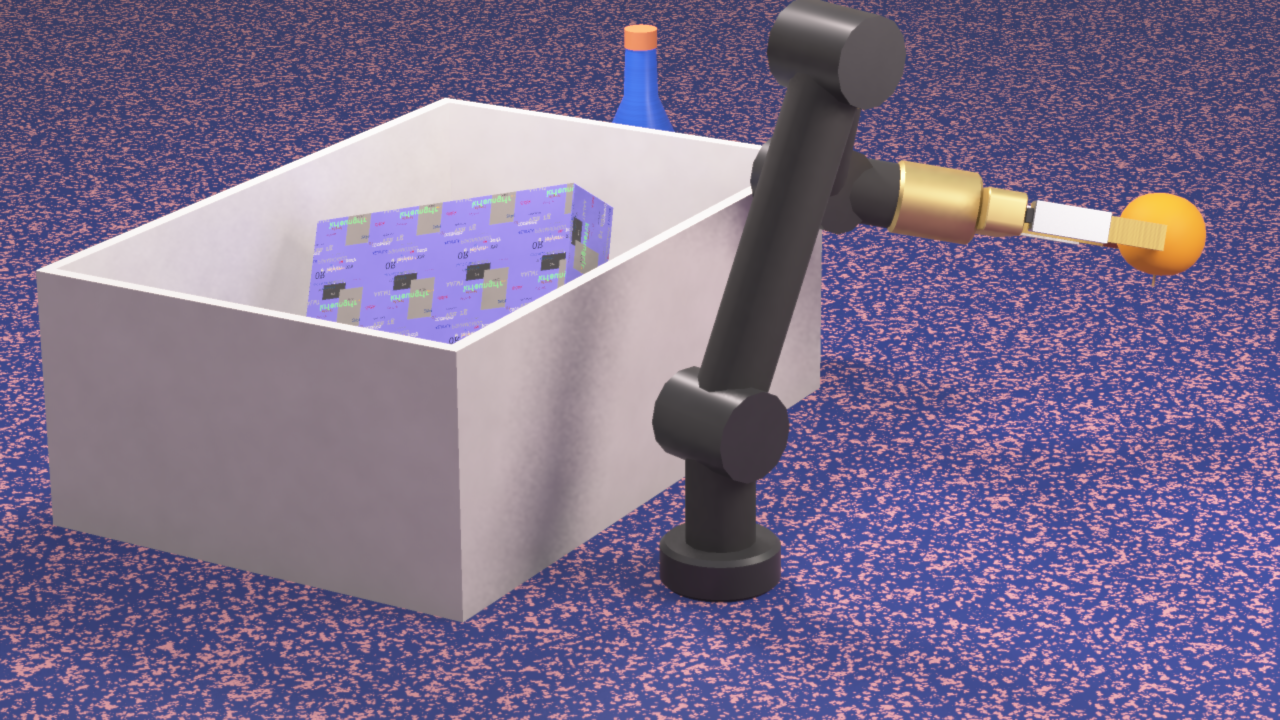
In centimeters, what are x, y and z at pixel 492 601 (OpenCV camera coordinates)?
(-11.4, 18.7, 262.1)

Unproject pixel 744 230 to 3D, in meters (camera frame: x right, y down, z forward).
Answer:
(0.081, -0.100, 2.602)

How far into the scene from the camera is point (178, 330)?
2644mm

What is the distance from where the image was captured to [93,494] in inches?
107.96

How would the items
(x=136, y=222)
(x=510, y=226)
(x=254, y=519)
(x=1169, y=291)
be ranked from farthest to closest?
(x=136, y=222) → (x=1169, y=291) → (x=510, y=226) → (x=254, y=519)

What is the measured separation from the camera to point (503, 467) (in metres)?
2.60

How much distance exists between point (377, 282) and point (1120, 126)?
1.28 meters

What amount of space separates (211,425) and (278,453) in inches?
2.56

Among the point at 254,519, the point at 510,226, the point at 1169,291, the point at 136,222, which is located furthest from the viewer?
the point at 136,222

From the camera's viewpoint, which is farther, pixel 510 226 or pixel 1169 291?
pixel 1169 291

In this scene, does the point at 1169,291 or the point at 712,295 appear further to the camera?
the point at 1169,291

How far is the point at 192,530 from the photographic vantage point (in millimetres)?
2699

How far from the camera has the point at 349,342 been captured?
2.56 m

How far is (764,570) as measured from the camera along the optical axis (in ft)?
8.60

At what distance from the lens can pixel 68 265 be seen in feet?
8.92

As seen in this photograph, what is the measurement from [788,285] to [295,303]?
0.60 meters

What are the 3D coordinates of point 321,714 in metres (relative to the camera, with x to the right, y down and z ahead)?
(-0.230, 0.256, 2.435)

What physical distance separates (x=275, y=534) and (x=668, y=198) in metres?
0.60

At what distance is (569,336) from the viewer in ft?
8.72

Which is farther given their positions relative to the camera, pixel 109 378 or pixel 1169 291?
pixel 1169 291

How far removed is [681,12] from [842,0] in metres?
0.22

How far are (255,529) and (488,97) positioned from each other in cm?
144.3

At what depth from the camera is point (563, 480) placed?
2687 mm
